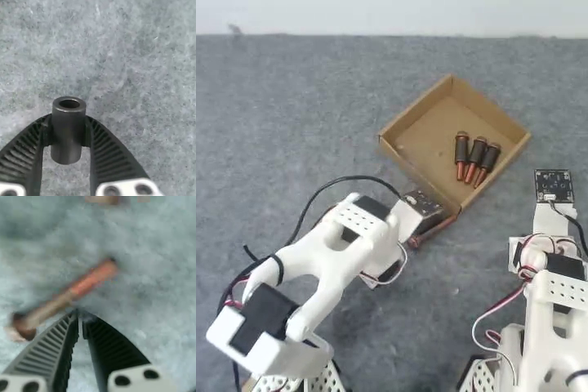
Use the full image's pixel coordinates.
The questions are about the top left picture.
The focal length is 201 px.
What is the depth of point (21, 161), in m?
0.09
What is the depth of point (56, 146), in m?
0.12
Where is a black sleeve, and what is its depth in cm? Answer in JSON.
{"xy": [67, 138], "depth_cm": 11.5}
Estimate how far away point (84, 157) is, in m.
0.15
